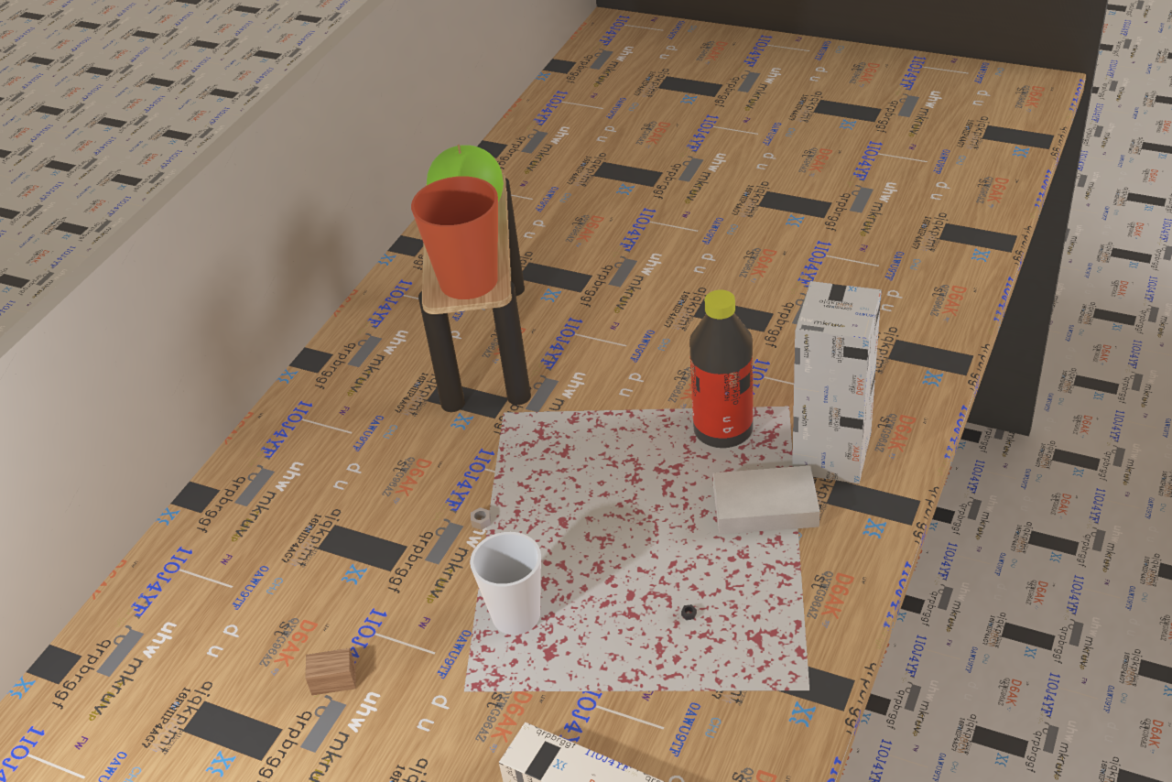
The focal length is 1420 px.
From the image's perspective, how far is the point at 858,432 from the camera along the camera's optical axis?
1.40 meters

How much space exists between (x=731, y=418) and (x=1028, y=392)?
3.598ft

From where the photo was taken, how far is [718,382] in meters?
1.44

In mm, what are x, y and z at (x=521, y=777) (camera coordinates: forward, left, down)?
(1199, 55, 328)

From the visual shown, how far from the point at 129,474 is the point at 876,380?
0.80 metres

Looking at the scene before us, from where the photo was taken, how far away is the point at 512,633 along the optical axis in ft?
4.40

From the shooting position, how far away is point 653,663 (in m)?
1.31

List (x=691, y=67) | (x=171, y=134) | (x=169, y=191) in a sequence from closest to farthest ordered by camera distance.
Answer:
1. (x=169, y=191)
2. (x=691, y=67)
3. (x=171, y=134)

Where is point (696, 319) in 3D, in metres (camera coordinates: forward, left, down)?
(1.662, -0.130, -0.084)

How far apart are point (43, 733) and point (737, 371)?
0.75 metres

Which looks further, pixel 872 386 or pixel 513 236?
pixel 513 236

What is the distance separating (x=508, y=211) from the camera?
5.381ft

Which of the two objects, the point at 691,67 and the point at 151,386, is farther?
the point at 691,67

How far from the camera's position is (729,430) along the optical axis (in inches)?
58.46

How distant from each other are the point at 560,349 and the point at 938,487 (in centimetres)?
46.2

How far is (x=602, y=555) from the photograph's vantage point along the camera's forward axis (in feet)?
4.62

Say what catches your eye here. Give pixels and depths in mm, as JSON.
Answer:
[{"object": "nut", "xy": [479, 515], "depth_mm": 1455}, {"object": "cup", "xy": [462, 244], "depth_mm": 1412}]

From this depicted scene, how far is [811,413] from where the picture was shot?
4.593 ft
